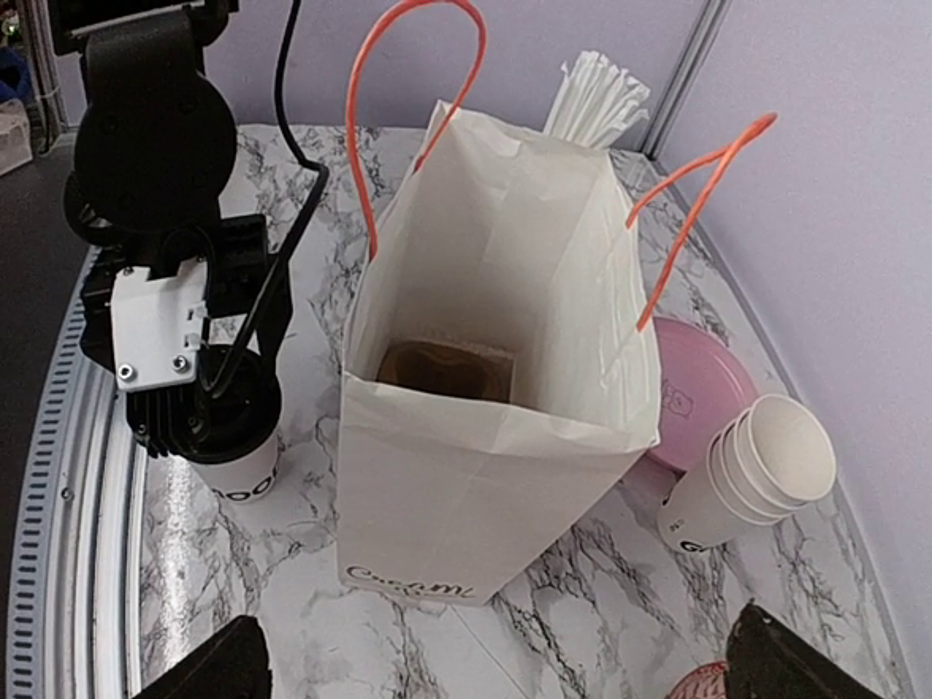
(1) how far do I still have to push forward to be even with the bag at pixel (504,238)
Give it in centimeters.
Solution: 31.2
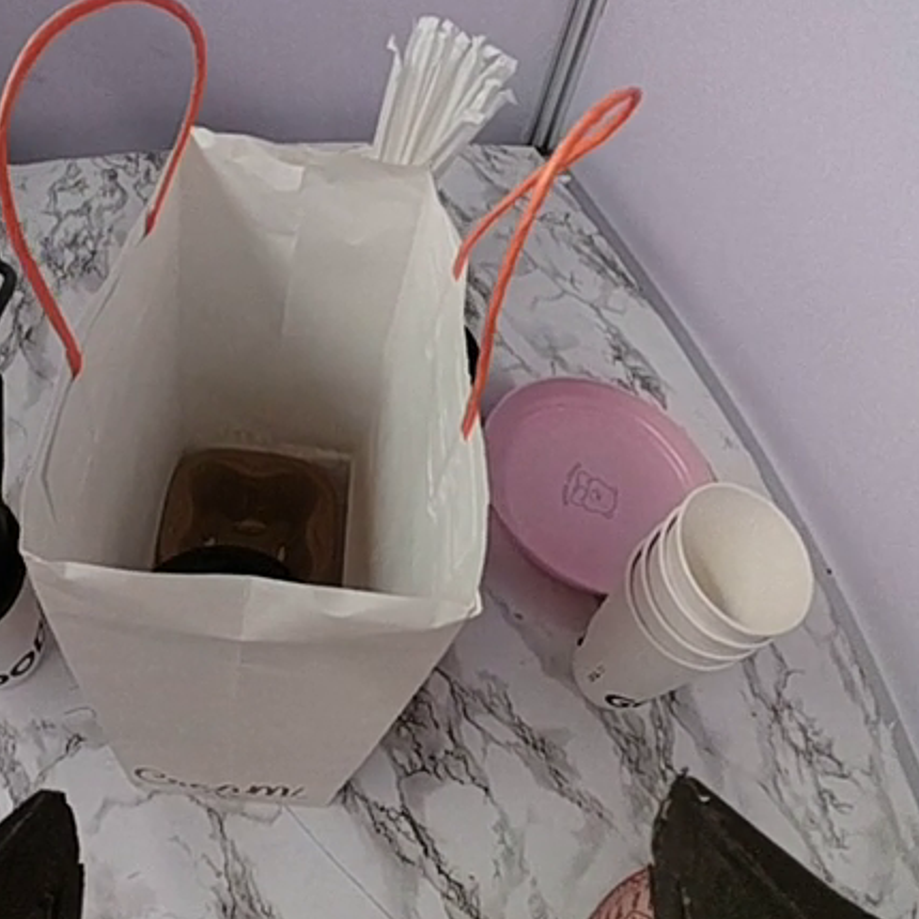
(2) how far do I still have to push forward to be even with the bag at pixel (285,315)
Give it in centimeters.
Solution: 29.9
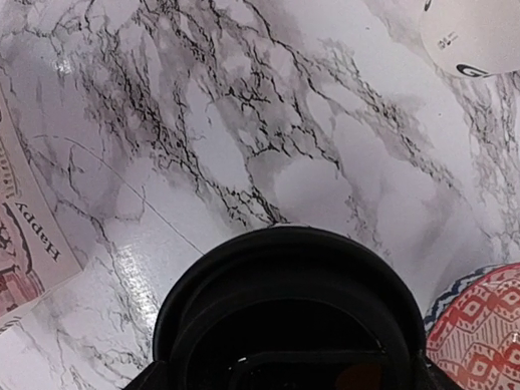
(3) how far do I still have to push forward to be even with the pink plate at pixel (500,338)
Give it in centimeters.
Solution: 8.0
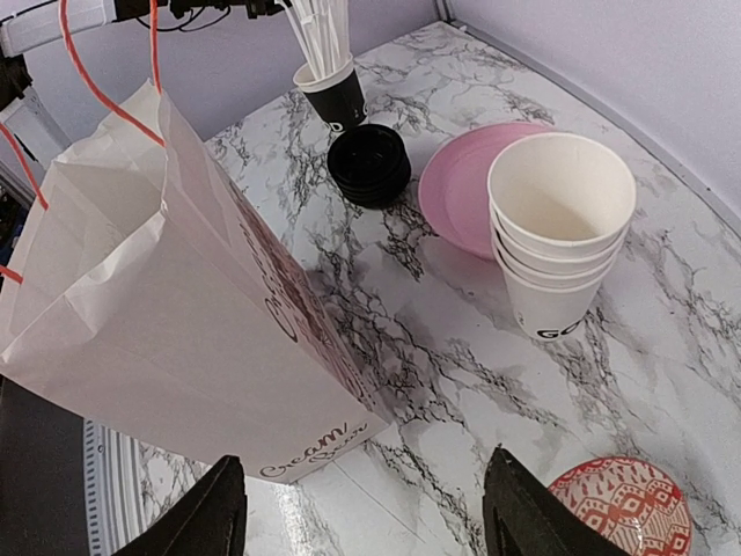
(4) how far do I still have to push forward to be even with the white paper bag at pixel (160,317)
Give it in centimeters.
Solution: 5.9
